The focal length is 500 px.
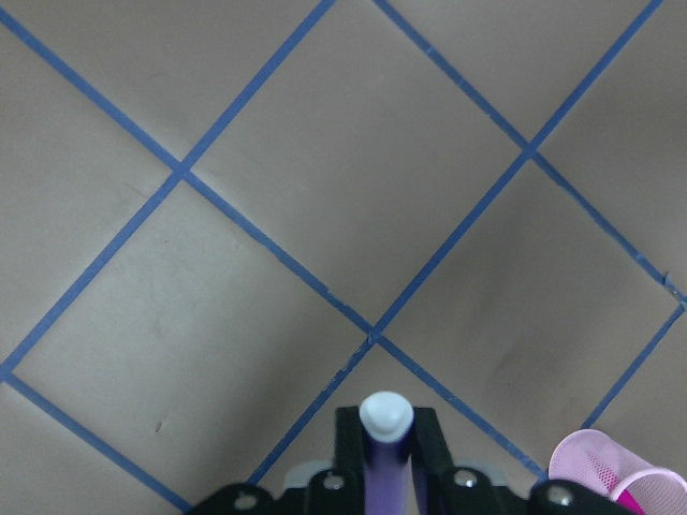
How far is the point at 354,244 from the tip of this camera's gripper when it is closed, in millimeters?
331

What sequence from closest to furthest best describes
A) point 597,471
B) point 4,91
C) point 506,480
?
point 4,91, point 597,471, point 506,480

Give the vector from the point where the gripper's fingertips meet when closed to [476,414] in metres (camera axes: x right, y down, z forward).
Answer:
(0.121, 0.102, 0.351)

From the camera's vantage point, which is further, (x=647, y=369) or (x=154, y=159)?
(x=647, y=369)

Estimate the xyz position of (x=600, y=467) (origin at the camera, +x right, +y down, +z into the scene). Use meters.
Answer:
(0.238, 0.195, 0.465)

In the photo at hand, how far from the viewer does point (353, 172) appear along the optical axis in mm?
479

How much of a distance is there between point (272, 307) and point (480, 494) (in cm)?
38.1

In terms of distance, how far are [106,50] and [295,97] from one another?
0.560 feet

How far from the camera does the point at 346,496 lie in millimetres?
108

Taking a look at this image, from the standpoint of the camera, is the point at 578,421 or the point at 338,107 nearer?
the point at 338,107

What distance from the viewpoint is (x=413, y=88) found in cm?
48.1

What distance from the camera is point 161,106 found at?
45.1 cm

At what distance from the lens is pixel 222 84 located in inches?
17.99

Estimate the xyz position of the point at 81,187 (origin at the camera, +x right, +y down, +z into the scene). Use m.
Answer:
(-0.238, -0.065, 0.446)

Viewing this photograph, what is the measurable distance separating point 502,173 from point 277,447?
13.83 inches

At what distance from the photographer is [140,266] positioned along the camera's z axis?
1.498 ft

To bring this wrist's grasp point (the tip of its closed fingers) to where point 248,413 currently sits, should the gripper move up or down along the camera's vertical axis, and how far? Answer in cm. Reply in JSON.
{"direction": "down", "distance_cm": 9.1}

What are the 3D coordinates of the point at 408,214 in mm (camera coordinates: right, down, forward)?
(61, -45, 488)

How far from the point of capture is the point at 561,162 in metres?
0.51

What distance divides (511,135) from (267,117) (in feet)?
0.79

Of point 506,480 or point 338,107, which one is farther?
point 506,480

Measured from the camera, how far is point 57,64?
1.432 feet

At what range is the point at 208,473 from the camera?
0.48 metres

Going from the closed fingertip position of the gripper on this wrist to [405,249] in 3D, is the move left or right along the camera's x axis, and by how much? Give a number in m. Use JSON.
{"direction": "right", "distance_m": 0.045}

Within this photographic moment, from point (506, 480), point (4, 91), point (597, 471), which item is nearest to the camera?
point (4, 91)

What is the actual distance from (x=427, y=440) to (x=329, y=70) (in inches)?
16.00

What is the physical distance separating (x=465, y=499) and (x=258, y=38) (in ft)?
1.47
